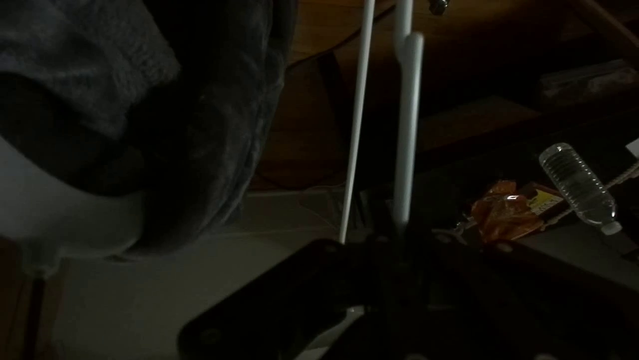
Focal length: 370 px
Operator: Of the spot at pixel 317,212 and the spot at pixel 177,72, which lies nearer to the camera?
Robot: the spot at pixel 177,72
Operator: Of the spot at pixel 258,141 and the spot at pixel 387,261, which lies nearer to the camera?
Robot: the spot at pixel 387,261
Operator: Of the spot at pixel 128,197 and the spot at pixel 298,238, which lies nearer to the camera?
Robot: the spot at pixel 128,197
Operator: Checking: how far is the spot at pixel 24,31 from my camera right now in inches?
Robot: 4.4 inches
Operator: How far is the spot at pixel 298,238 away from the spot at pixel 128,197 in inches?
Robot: 45.6 inches
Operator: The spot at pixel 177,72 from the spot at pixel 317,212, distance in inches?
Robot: 46.7 inches
